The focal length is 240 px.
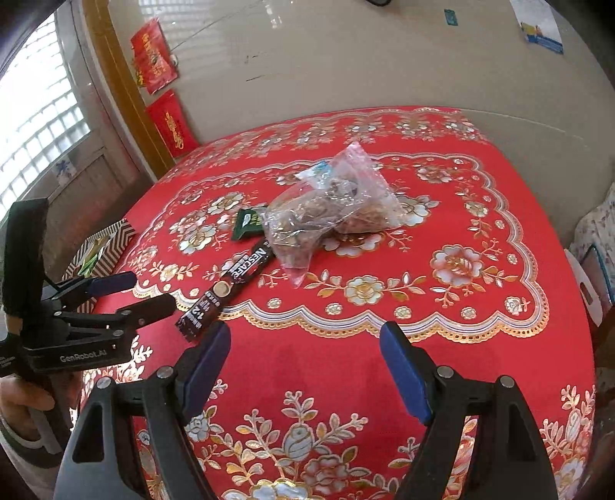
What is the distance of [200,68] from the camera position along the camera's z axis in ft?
1.618

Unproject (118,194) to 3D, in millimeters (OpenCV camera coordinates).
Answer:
(-668, -233, 627)

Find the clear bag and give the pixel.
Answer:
(331, 208)

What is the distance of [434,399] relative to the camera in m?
0.060

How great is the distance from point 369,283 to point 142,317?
0.173 m

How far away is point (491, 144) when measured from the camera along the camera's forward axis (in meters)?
0.275

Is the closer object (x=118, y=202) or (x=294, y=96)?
(x=294, y=96)

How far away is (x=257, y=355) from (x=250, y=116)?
686mm

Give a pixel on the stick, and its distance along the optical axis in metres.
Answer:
[227, 285], 0.207 metres

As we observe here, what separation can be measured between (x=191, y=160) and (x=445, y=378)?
748 millimetres

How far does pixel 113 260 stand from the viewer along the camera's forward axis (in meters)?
0.324

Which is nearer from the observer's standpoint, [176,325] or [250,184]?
[176,325]

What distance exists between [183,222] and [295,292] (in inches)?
9.77

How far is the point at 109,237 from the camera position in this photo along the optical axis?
0.395m

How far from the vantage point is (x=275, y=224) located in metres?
0.197

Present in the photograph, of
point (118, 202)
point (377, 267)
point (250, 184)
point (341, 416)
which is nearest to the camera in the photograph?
point (341, 416)

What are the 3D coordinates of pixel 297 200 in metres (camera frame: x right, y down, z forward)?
(-0.006, -0.052, 0.203)

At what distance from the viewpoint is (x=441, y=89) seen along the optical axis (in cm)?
40.7

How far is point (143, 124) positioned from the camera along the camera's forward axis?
62.8cm
